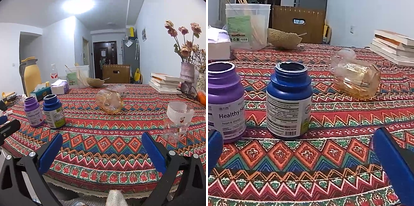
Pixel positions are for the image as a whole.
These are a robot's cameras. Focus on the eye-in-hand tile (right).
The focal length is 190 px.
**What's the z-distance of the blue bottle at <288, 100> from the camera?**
I'd say 22.8 cm.

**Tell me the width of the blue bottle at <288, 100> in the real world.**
About 5.8 cm, judging by the image.

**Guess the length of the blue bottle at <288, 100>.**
10.6 cm end to end.

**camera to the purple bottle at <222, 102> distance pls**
Maybe 20.6 cm.

